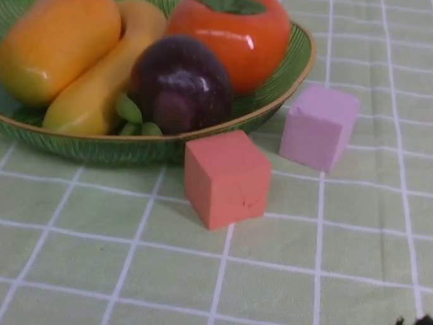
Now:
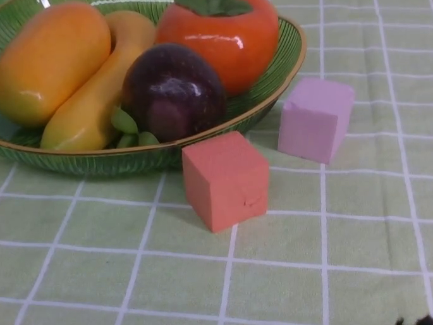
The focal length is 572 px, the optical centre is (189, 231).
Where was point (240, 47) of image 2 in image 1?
[250, 46]
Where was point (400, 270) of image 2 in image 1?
[392, 282]
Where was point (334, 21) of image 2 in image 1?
[343, 32]
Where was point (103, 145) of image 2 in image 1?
[106, 132]
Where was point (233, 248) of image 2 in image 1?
[228, 247]
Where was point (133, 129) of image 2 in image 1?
[137, 118]
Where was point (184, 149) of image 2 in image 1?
[188, 143]
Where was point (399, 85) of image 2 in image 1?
[402, 102]
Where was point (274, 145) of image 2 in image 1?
[276, 149]
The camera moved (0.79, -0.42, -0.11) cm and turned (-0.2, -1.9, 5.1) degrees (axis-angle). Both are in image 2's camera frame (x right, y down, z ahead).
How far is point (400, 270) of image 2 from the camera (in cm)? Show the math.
In image 1: (392, 282)
Lens distortion: small
Corrected for the turn = (392, 282) rotated by (0.2, 1.9, -5.1) degrees = (417, 261)
Disparity in x = 417 - 400 = 17 px
Pixels from centre = 417 - 189 = 228 px
Depth = (focal length * move right - pixels from centre * move ahead) / disparity = (572 * 0.79 - 228 * (-0.11)) / 17 = (451.88 - (-25.08)) / 17 = 476.96 / 17 = 28.1 cm
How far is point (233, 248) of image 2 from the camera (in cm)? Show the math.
In image 1: (228, 247)
Lens distortion: small
Corrected for the turn = (228, 247) rotated by (0.2, 1.9, -5.1) degrees = (248, 241)
Disparity in x = 248 - 233 = 15 px
Pixels from centre = 248 - 189 = 59 px
Depth = (focal length * move right - pixels from centre * move ahead) / disparity = (572 * 0.79 - 59 * (-0.11)) / 15 = (451.88 - (-6.49)) / 15 = 458.37 / 15 = 30.6 cm
